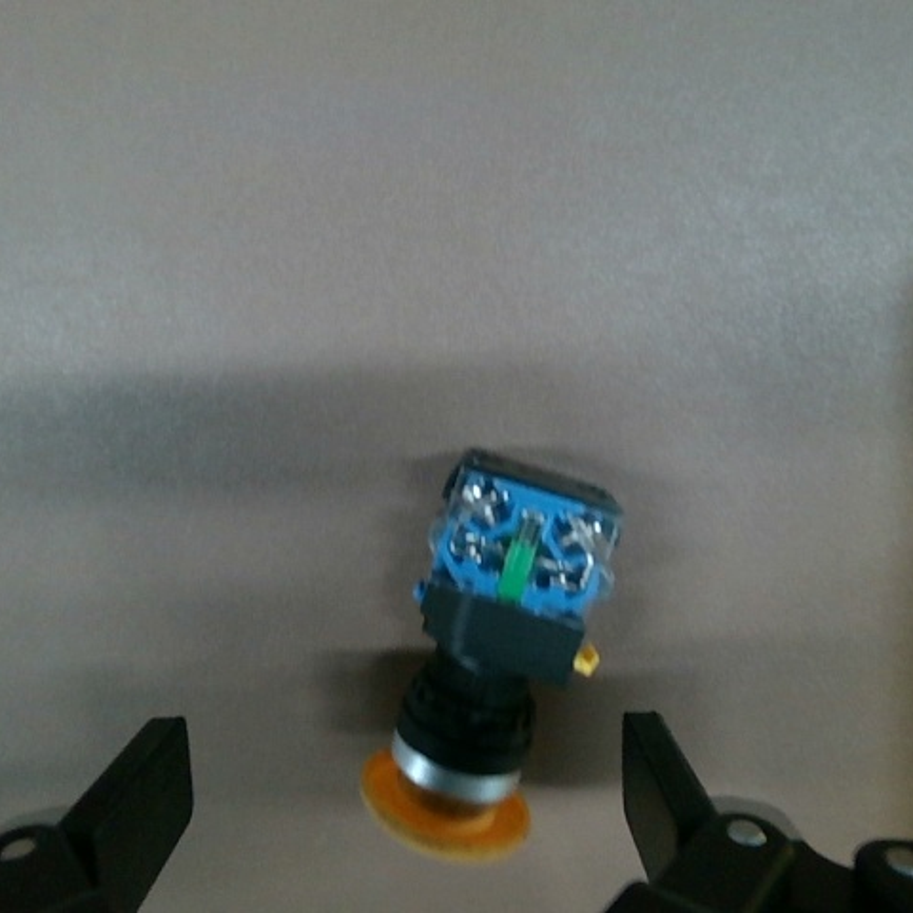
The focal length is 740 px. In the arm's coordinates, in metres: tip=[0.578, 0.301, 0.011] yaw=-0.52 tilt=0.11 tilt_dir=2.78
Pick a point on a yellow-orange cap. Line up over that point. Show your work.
Yellow-orange cap: pixel (436, 818)
Spot straight below the gripper: (406, 727)
Error right in the picture ~ 0.008 m
Error up in the picture ~ -0.013 m
Picture right, in the arm's axes = (cos(yaw), sin(yaw)) = (cos(-0.52), sin(-0.52)) = (0.868, -0.497)
Picture up, in the arm's axes = (-sin(yaw), cos(yaw)) = (0.497, 0.868)
Move = error right * picture right + error up * picture up = 0.008 * (0.868, -0.497) + (-0.013) * (0.497, 0.868) = (0.000, -0.015) m
New position = tip + move = (0.578, 0.301) + (0.000, -0.015) = (0.578, 0.286) m
Distance to move = sqrt(0.000**2 + (-0.015)**2) = 0.015 m
Lined up before moving (within 0.02 m)? 0.015 < 0.02, so yes
